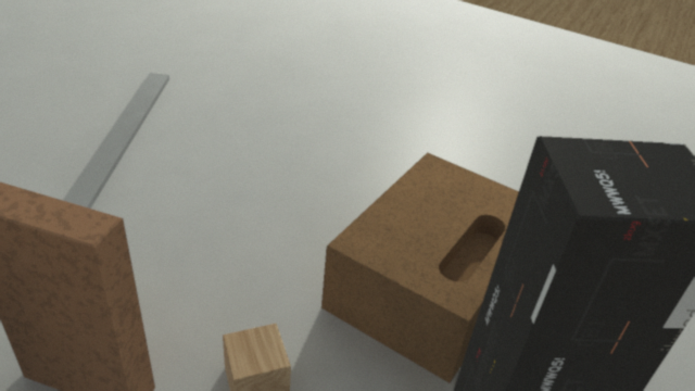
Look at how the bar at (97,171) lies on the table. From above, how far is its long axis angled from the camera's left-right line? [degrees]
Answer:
Approx. 86 degrees
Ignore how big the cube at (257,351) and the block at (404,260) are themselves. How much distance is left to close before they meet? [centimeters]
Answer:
Approx. 4.6 cm
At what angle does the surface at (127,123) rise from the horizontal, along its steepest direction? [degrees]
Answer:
Approx. 0 degrees
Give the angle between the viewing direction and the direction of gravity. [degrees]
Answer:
Approx. 51 degrees
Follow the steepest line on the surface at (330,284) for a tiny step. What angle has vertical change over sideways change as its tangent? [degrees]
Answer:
Approx. 90 degrees
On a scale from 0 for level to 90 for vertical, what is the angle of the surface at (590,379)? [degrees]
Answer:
Approx. 90 degrees
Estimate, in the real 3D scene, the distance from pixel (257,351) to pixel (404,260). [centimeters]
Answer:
Approx. 9.6 cm
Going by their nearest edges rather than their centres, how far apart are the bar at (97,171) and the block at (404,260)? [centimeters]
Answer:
Approx. 17.8 cm
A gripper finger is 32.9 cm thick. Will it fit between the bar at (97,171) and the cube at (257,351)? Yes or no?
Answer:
No
